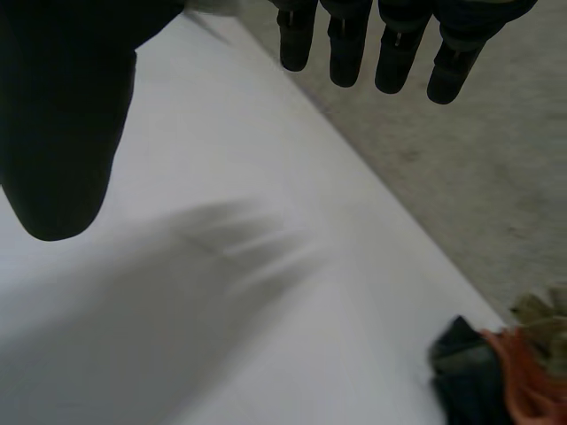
Query: Work out how far the surface at (x=98, y=258) is from the surface at (x=508, y=206).
Options: 285 millimetres | 609 millimetres
Result: 609 millimetres
Query: I'm checking: the surface at (x=365, y=262) further than 200 millimetres from the camera?
Options: No | Yes
Result: Yes
Query: Check if the surface at (x=391, y=201) is closer to camera than the surface at (x=313, y=388).
Options: Yes | No
Result: No
Query: Distance from camera: which is greater, the surface at (x=98, y=258) or the surface at (x=169, y=239)?
Options: the surface at (x=98, y=258) | the surface at (x=169, y=239)
Result: the surface at (x=169, y=239)
Query: i need the depth for the surface at (x=491, y=244)
Options: 1204 millimetres | 1725 millimetres | 587 millimetres | 841 millimetres
Result: 587 millimetres
Query: How much is the distance from the surface at (x=391, y=201) to the surface at (x=169, y=239)?
Options: 485 millimetres | 905 millimetres
Result: 485 millimetres
Query: depth of the surface at (x=508, y=206)
Options: 176 millimetres | 566 millimetres | 1016 millimetres | 316 millimetres
Result: 566 millimetres
